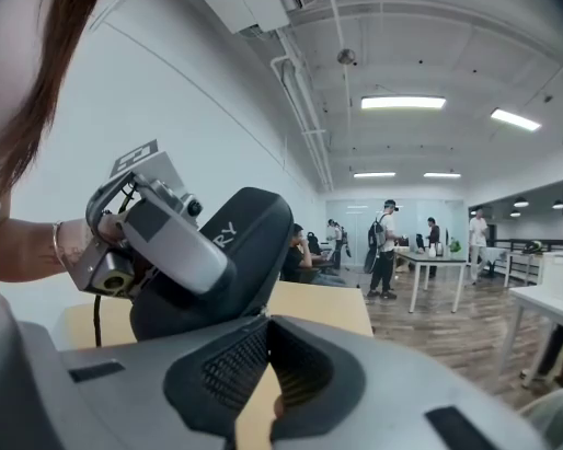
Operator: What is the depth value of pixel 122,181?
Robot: 0.10 m.
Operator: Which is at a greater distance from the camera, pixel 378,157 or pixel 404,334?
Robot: Pixel 378,157.
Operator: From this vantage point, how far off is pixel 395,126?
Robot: 3.27 m.
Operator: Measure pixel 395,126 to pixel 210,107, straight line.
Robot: 4.20 m.
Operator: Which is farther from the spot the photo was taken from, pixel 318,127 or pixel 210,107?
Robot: Pixel 318,127.
